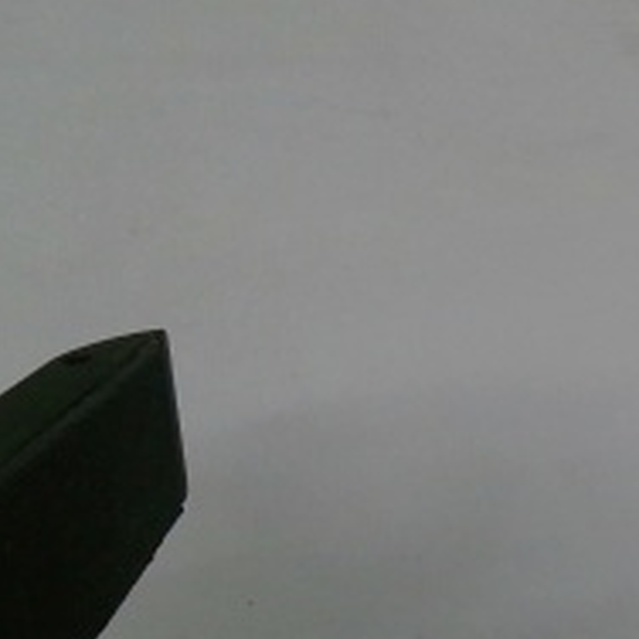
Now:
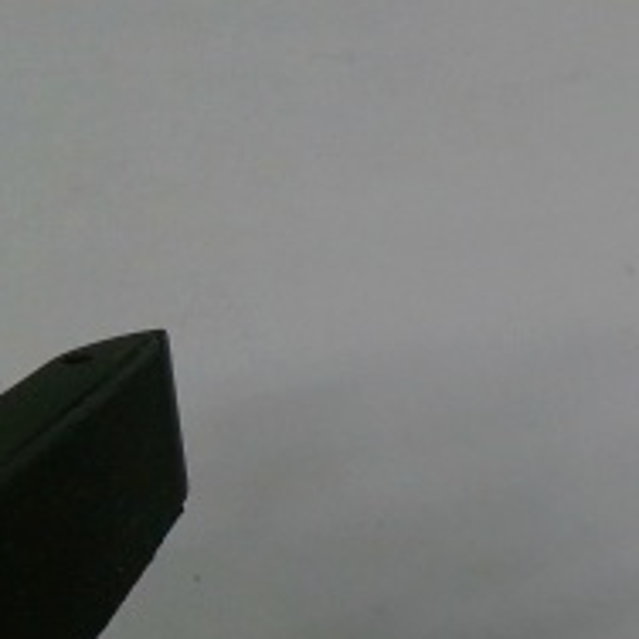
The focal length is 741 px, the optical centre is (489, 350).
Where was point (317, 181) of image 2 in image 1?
[359, 231]
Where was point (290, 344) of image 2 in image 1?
[336, 386]
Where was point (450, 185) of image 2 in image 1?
[482, 238]
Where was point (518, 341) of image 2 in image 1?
[548, 389]
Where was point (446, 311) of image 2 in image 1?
[481, 358]
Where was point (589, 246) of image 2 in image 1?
[612, 301]
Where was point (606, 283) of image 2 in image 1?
[628, 337]
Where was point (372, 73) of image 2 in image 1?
[408, 129]
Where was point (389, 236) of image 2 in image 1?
[426, 285]
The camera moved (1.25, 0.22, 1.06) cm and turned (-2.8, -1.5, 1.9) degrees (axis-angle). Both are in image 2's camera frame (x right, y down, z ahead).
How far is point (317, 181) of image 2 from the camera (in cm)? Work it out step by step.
Match in image 1: (359, 231)
Lens distortion: small
Corrected for the turn = (359, 231) rotated by (2.8, 1.5, -1.9) degrees = (373, 198)
Disparity in x = 373 − 317 = 56 px
Pixels from centre = 373 − 489 = -116 px
Depth = (focal length × move right − pixels from centre × move ahead) ÷ disparity = (741 × 1.25 − (-116) × 1.06) ÷ 56 = (926.25 − (-122.96)) ÷ 56 = 1049.21 ÷ 56 = 18.7 cm
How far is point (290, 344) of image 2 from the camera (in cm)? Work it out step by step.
Match in image 1: (336, 386)
Lens distortion: small
Corrected for the turn = (336, 386) rotated by (2.8, 1.5, -1.9) degrees = (357, 354)
Disparity in x = 357 − 290 = 67 px
Pixels from centre = 357 − 489 = -132 px
Depth = (focal length × move right − pixels from centre × move ahead) ÷ disparity = (741 × 1.25 − (-132) × 1.06) ÷ 67 = (926.25 − (-139.92)) ÷ 67 = 1066.17 ÷ 67 = 15.9 cm
